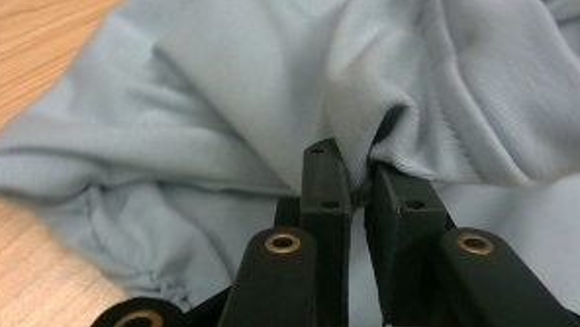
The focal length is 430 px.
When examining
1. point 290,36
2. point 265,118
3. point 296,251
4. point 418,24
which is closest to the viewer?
point 296,251

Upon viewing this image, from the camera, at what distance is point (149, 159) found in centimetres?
14.3

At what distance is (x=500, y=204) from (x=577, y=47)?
0.321ft

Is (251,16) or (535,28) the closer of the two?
(535,28)

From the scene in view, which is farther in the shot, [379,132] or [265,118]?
[265,118]

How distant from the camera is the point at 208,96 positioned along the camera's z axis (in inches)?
6.16

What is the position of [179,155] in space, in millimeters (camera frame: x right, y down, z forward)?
(-37, -3, 146)

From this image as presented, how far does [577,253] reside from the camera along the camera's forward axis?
14.7 cm

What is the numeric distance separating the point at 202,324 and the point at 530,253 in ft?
0.414

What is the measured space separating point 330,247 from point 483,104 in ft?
0.162

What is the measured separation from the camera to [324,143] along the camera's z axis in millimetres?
109

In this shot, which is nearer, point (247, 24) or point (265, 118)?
point (265, 118)

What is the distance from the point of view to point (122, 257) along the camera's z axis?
0.439ft

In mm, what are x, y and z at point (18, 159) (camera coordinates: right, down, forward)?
(-86, -1, 138)

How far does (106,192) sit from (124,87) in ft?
0.138

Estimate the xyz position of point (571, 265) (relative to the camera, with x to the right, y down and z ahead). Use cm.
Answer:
(9.7, 3.5, 14.4)

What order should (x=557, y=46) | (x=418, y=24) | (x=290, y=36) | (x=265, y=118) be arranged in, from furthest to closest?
(x=290, y=36)
(x=265, y=118)
(x=418, y=24)
(x=557, y=46)

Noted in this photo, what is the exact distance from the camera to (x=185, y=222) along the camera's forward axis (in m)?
0.144

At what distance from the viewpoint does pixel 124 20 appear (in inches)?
7.14

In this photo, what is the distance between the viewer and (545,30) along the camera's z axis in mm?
95

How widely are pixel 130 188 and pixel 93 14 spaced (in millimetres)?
100

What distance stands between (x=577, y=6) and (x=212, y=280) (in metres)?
0.206

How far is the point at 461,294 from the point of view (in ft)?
0.198
